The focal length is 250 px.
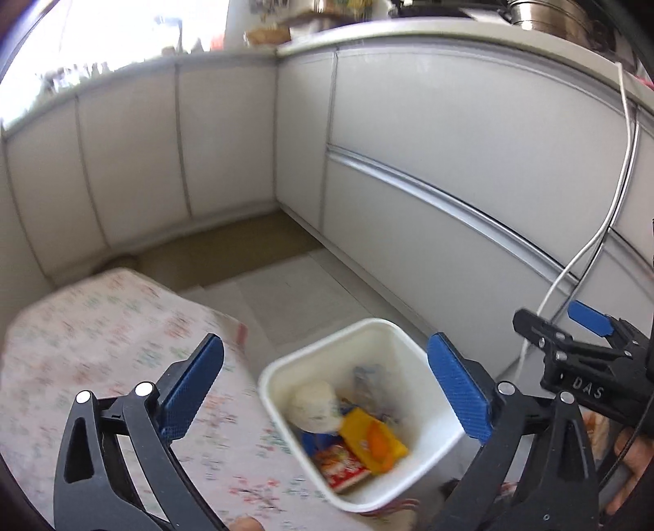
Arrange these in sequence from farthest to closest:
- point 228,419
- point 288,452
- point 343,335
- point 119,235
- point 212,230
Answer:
point 212,230 → point 119,235 → point 343,335 → point 228,419 → point 288,452

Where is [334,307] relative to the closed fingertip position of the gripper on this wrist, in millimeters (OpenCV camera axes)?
(22, 85, 617)

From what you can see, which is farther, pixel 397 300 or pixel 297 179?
pixel 297 179

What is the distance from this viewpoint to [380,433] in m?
0.356

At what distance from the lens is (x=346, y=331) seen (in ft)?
1.168

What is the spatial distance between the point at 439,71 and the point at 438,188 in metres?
0.250

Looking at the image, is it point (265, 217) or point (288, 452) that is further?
point (265, 217)

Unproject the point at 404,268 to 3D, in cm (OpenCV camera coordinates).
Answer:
(19.4, 0.4, 61.6)

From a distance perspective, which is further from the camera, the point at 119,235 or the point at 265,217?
the point at 265,217

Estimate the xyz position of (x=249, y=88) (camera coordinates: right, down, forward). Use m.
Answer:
(-0.298, -0.689, 0.762)

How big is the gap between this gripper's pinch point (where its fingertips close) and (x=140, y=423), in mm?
100

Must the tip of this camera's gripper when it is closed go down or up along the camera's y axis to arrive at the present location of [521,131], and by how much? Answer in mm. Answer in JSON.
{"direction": "up", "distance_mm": 257}

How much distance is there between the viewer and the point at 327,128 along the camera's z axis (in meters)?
0.673

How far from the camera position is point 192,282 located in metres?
0.768

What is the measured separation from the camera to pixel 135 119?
1.866ft

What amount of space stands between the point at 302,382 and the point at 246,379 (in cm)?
8.7

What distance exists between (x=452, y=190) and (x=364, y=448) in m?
0.501

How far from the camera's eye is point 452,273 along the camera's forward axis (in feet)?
1.621

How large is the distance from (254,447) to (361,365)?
243 millimetres

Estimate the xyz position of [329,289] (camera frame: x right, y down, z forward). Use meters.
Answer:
(0.008, 0.072, 0.807)

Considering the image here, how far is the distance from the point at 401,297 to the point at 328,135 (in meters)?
0.516

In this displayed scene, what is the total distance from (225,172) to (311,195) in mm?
383

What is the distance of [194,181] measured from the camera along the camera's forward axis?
85.7cm

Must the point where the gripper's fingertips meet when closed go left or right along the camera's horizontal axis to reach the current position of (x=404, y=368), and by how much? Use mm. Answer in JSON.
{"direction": "right", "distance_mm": 122}

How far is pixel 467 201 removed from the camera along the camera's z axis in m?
0.412

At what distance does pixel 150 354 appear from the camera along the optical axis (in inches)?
10.94

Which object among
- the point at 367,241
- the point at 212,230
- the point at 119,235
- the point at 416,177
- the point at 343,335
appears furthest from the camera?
the point at 212,230
